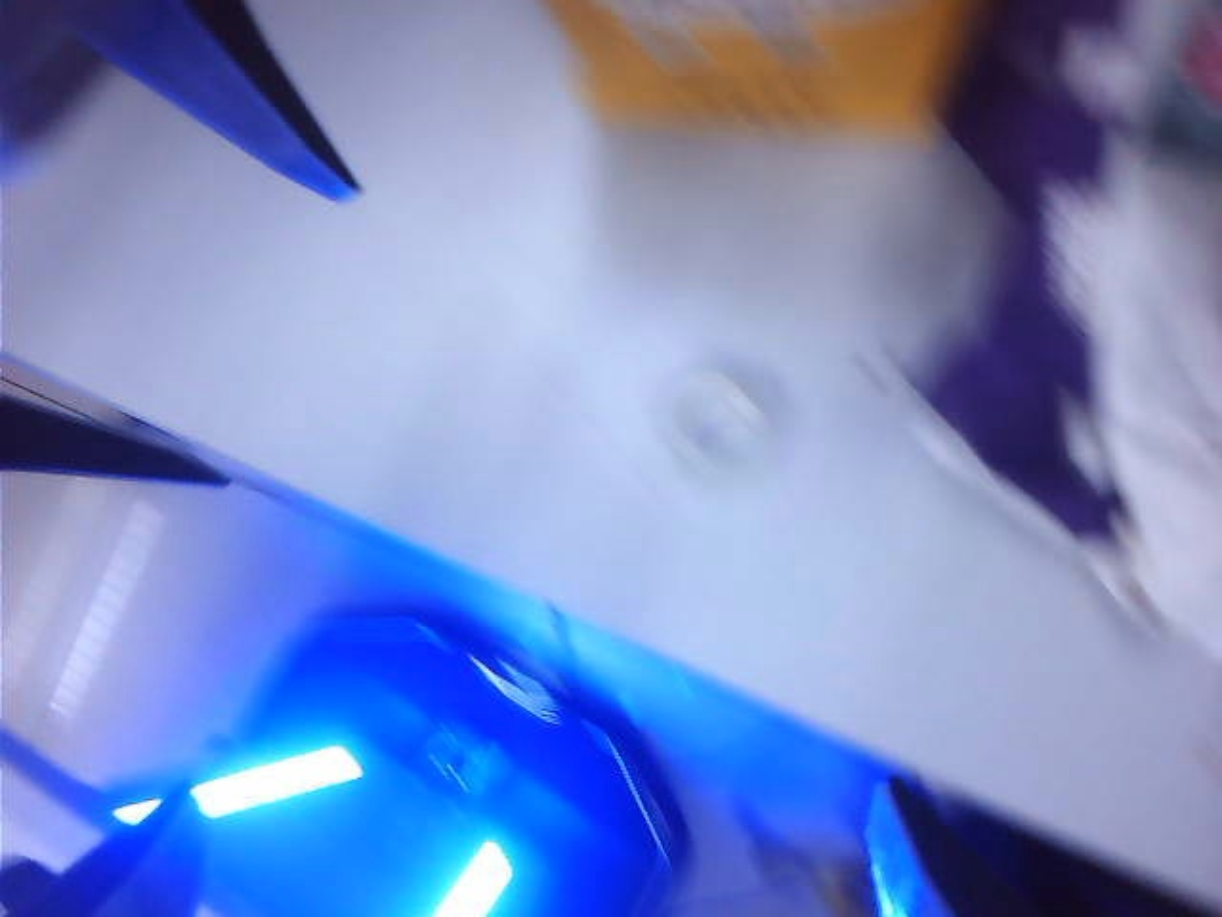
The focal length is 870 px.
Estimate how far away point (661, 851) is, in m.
0.999
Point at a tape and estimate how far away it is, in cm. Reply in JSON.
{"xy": [716, 415], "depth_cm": 37.5}
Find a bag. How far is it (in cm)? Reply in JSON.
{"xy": [764, 60], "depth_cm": 32.2}
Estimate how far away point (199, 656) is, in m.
1.185
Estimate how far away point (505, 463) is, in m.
0.386
